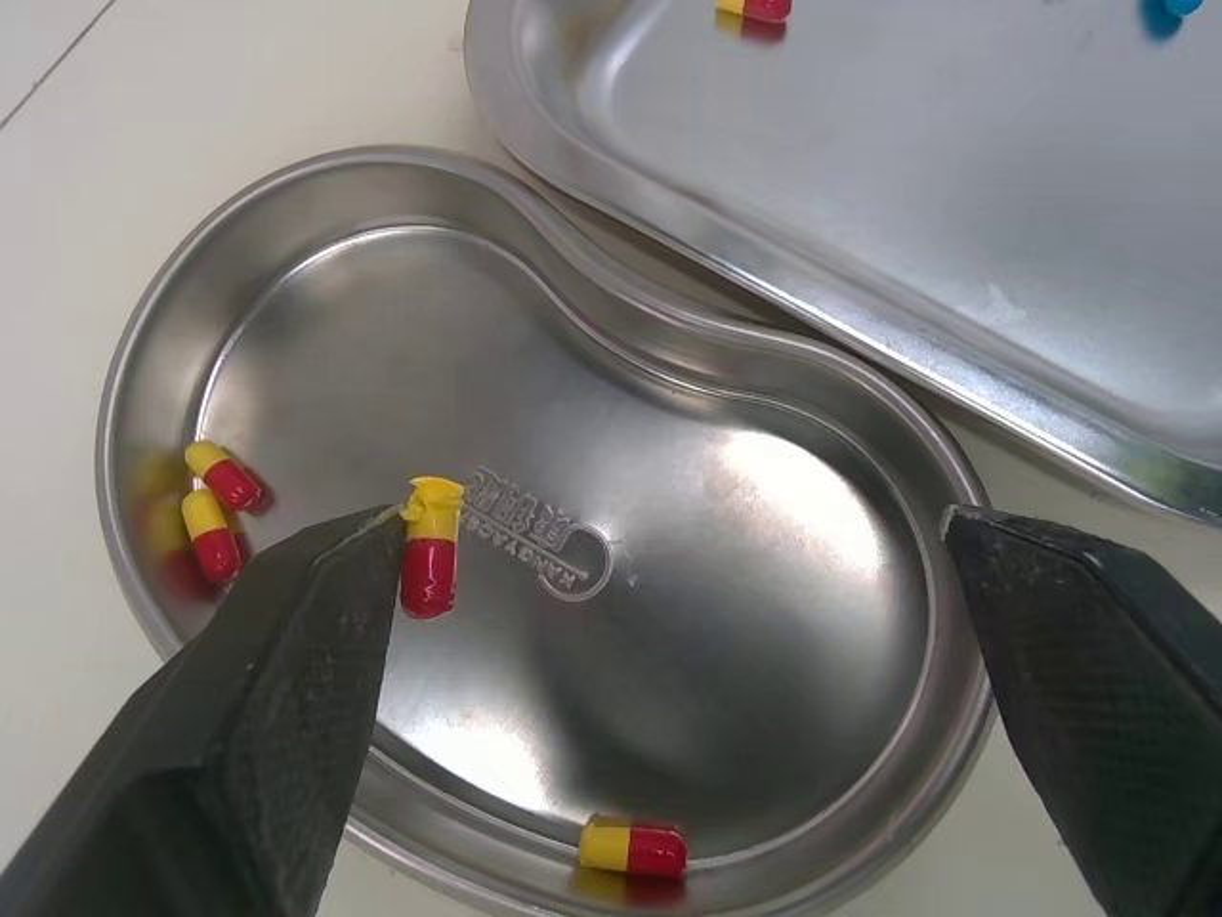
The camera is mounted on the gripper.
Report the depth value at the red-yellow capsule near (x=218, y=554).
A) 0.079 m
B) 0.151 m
B
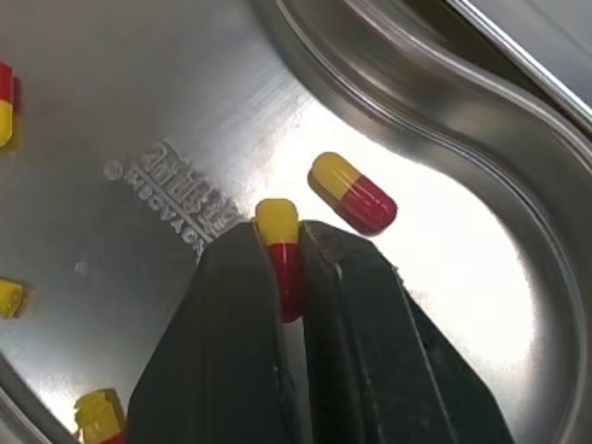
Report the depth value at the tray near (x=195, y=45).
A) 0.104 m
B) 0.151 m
B
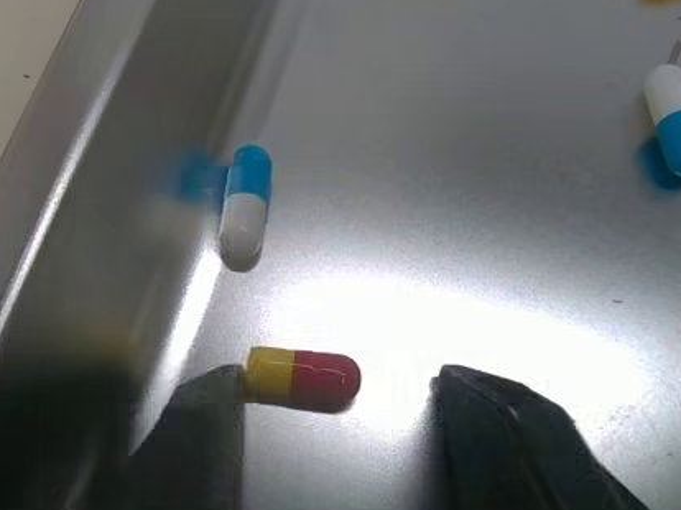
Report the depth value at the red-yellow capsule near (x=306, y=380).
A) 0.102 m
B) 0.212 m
A
